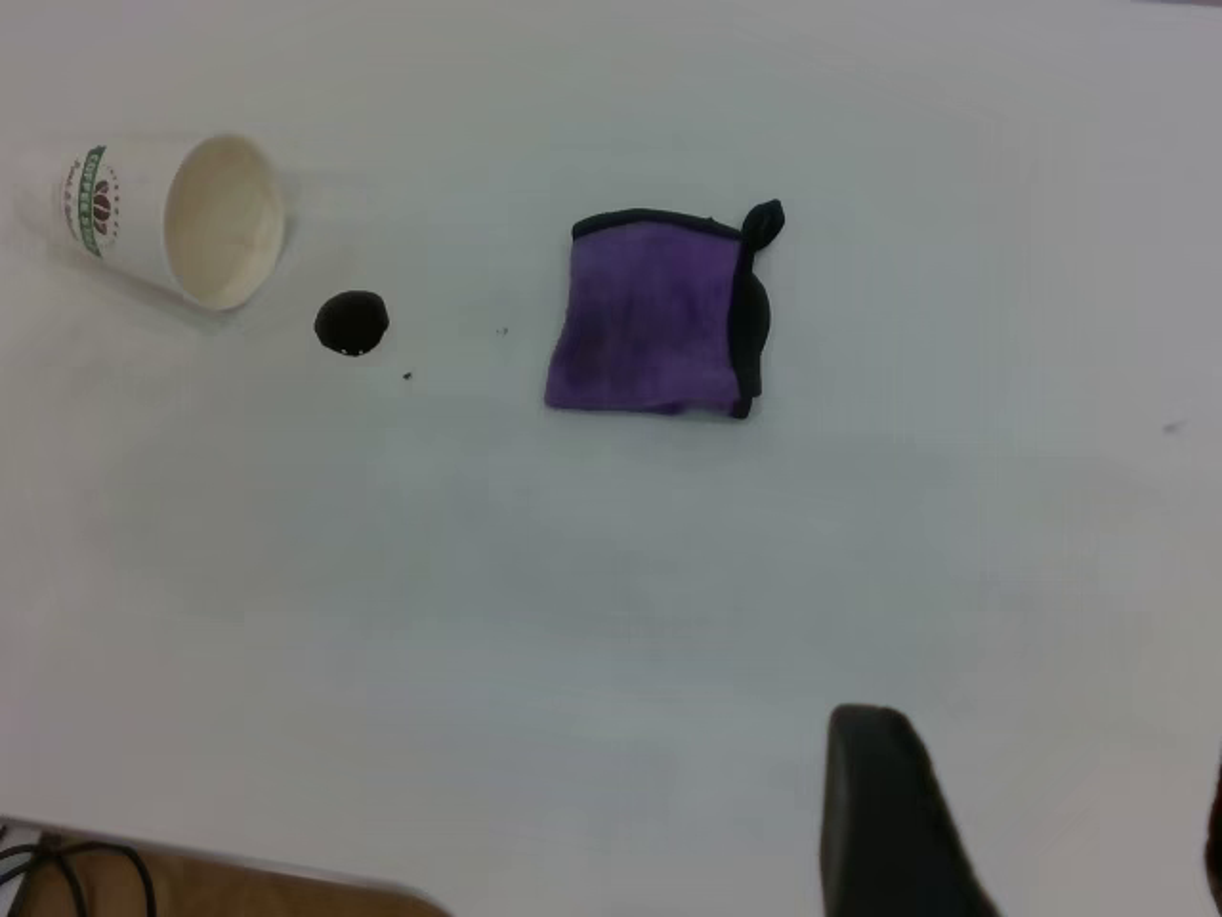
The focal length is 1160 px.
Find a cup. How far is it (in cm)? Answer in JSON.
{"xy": [184, 214], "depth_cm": 60.0}
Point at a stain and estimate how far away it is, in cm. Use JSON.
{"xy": [350, 325], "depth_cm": 60.9}
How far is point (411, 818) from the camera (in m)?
0.48
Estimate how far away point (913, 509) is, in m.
0.54
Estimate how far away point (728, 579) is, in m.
0.52
